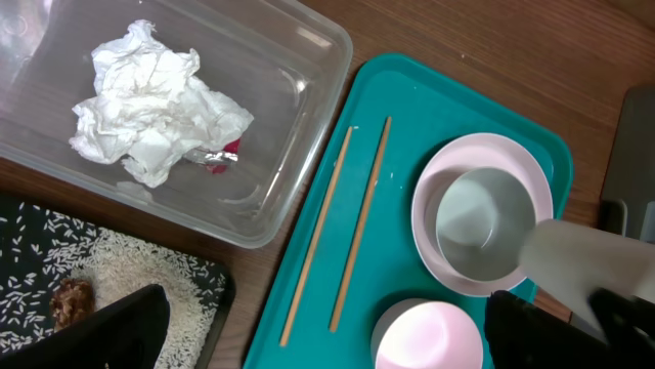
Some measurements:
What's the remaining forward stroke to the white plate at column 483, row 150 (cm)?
29.8
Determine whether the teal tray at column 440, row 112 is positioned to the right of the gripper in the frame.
yep
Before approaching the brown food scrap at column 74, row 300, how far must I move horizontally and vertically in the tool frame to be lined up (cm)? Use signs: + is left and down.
(22.2, 14.5)
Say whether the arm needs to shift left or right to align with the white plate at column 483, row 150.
right
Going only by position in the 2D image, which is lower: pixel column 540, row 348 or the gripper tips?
pixel column 540, row 348
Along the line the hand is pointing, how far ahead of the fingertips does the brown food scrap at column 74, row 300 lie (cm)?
14.3
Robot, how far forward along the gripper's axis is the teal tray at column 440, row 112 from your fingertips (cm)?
31.7
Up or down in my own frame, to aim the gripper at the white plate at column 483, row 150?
down
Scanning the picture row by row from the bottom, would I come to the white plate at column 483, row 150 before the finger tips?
nope
